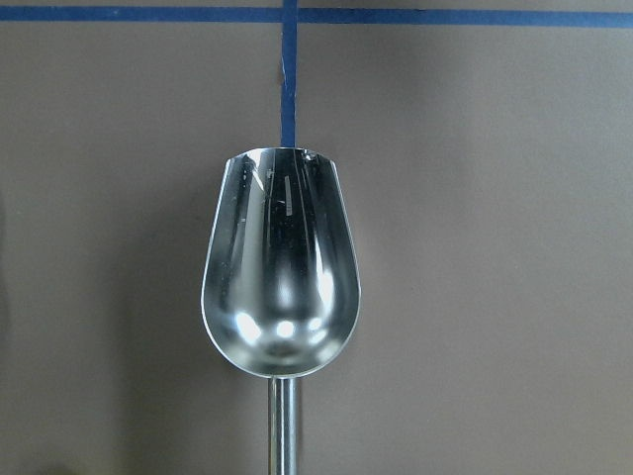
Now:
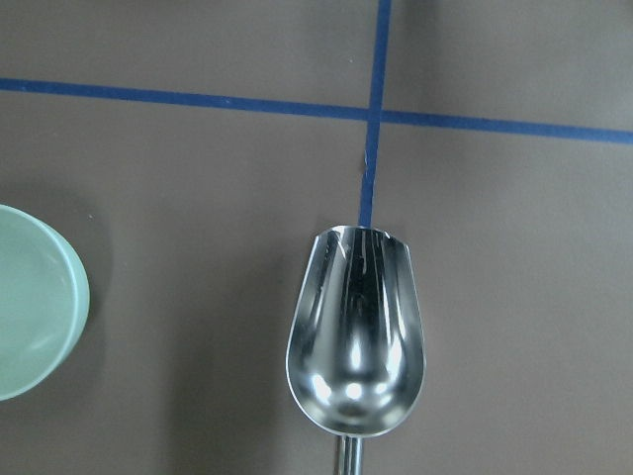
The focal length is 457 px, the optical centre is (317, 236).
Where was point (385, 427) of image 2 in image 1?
[320, 363]
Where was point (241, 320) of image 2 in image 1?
[159, 264]
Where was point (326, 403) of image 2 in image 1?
[254, 345]
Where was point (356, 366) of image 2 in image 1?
[286, 302]
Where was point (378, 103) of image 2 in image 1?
[293, 1]
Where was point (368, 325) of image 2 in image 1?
[297, 256]
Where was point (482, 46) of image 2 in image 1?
out of view
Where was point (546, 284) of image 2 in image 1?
[495, 196]
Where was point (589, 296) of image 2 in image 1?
[544, 205]
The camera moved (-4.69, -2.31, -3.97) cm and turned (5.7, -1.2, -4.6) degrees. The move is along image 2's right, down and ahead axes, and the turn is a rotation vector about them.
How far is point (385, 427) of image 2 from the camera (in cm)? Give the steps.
In image 1: (320, 363)
Lens distortion: small
Corrected for the turn = (320, 363) rotated by (-5.7, 1.2, 4.6) degrees = (317, 414)
Shift in x = 317 - 385 = -68 px
Pixels from centre = 317 - 317 = 0 px
Depth = (focal length * move right - pixels from centre * move ahead) / shift = (457 * (-4.69) - 0 * (-3.97)) / (-68) = (-2143.33 - 0) / (-68) = -2143.33 / (-68) = 31.5 cm
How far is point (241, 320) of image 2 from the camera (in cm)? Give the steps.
In image 1: (159, 264)
Lens distortion: small
Corrected for the turn = (159, 264) rotated by (-5.7, 1.2, 4.6) degrees = (165, 297)
Shift in x = 165 - 241 = -76 px
Pixels from centre = 165 - 317 = -152 px
Depth = (focal length * move right - pixels from centre * move ahead) / shift = (457 * (-4.69) - (-152) * (-3.97)) / (-76) = (-2143.33 - 603.44) / (-76) = -2746.77 / (-76) = 36.1 cm
